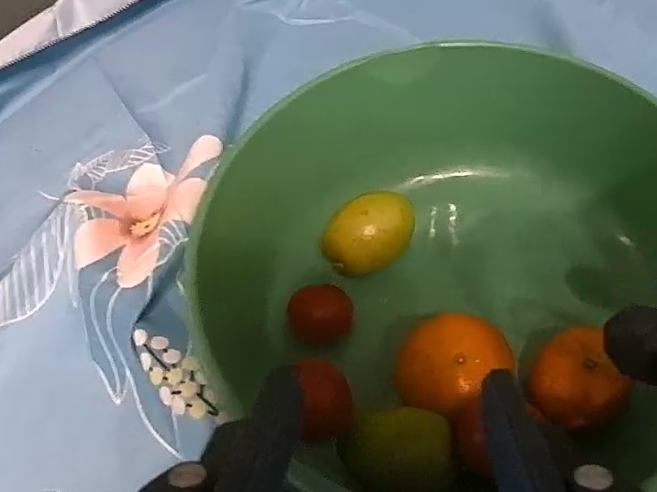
the yellow-green fruit at <370, 228> width estimate (centimeters) ... 4.5
